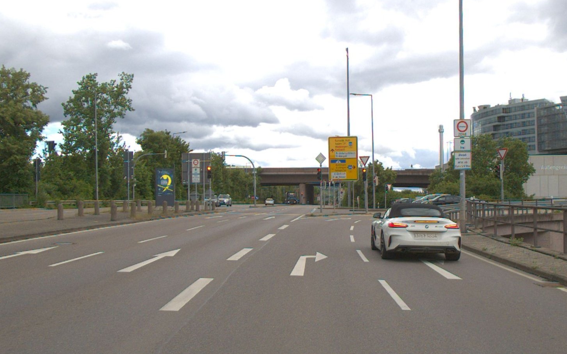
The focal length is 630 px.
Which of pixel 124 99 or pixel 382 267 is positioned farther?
pixel 124 99

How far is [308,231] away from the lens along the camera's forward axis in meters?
25.4

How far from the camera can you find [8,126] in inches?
1887

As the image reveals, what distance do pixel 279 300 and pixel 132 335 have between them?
279 centimetres

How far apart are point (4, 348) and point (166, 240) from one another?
13388mm

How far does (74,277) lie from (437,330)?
22.8 feet

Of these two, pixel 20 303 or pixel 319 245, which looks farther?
pixel 319 245

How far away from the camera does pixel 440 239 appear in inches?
550

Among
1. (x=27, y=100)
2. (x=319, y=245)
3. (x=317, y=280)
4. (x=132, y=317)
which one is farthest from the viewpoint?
(x=27, y=100)

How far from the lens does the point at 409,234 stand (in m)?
14.0

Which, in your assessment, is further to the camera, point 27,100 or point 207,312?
point 27,100

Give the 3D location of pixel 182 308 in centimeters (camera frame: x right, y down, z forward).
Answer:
(-131, 164, 828)

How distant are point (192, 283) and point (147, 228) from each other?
50.2 ft

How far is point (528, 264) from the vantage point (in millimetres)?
13158

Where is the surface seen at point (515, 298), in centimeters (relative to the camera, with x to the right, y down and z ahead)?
(350, 175, 940)

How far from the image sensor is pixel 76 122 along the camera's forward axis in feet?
214

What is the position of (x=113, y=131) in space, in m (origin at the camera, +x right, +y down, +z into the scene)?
(-18.27, -4.67, 68.74)

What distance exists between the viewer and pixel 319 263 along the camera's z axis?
13927 millimetres

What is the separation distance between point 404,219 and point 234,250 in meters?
4.55

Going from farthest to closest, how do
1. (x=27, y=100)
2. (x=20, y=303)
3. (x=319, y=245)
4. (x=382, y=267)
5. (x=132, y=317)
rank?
(x=27, y=100) > (x=319, y=245) > (x=382, y=267) > (x=20, y=303) > (x=132, y=317)

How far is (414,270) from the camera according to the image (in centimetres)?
1281

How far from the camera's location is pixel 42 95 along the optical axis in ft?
165

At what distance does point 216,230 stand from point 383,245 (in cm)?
1099
